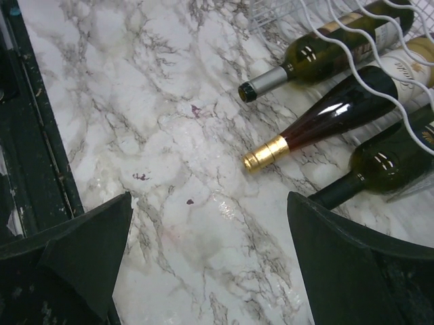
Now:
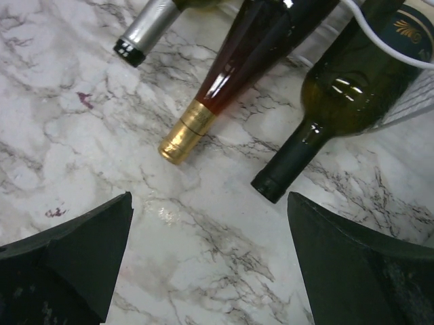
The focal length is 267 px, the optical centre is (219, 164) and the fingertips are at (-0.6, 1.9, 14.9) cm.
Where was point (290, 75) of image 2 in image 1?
[342, 147]
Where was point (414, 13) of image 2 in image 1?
out of view
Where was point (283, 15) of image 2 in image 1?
[353, 106]
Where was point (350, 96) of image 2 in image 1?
[385, 166]
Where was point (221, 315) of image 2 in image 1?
[240, 301]
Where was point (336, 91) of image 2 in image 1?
[376, 160]
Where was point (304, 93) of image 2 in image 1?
[353, 156]
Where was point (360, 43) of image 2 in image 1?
[396, 139]
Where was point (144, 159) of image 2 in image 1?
[222, 163]
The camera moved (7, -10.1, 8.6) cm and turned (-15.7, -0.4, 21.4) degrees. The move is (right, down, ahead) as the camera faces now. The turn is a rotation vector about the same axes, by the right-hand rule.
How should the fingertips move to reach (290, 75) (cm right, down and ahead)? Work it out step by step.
Same point in image 1: (342, 147)
Lens distortion: small
Without the rotation = (342, 147) rotated by (15.7, 0.4, -21.4) degrees = (324, 22)
Disparity in y = 22 - 75 = -53 px
Pixels from centre = 22 - 164 = -142 px
Depth = (focal length * move down - pixels from centre * move ahead) / disparity = (267 * (-10.1) - (-142) * 8.6) / (-53) = (-2696.7 - (-1221.2)) / (-53) = -1475.5 / (-53) = 27.8 cm
Right of the camera = (x - centre x) * depth / focal length = (290 - 219) * 27.8 / 267 = 7.4 cm
Down from the camera = (y - centre y) * depth / focal length = (75 - 164) * 27.8 / 267 = -9.3 cm
Offset = (right, down, depth) - fingertips = (7.4, -9.3, 27.8) - (-0.6, 1.9, 14.9) = (8.0, -11.2, 12.9) cm
Would closing now pinch that exact spot? no
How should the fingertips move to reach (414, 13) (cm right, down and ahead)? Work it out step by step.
Same point in image 1: out of view, so can't triangulate
Depth by eye: about 19.1 cm
Right of the camera: about 14.2 cm
Down from the camera: about -11.0 cm
Offset = (right, down, depth) - fingertips = (14.2, -11.0, 19.1) - (-0.6, 1.9, 14.9) = (14.8, -12.9, 4.2) cm
Would closing now pinch that exact spot? no
